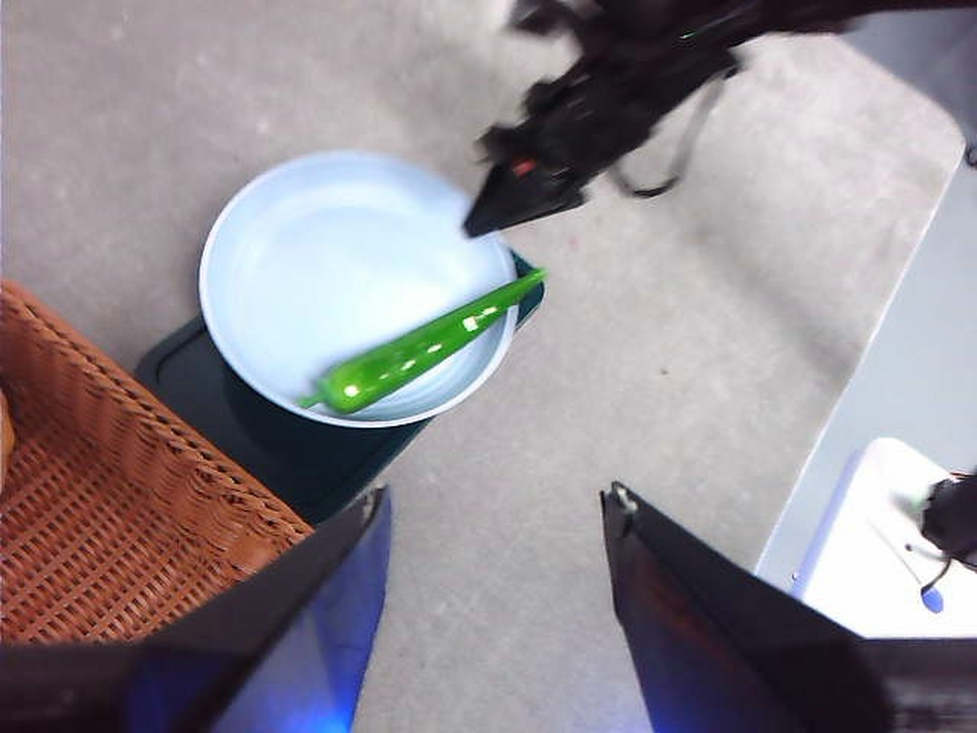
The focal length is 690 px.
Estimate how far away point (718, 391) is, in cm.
54.4
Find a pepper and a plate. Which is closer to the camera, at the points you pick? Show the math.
Pepper: pixel (420, 348), depth ~ 46.8 cm
Plate: pixel (322, 246), depth ~ 51.5 cm
Compare the depths: 46.8 < 51.5
Answer: pepper
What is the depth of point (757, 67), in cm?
73.7
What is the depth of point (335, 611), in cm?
9.8
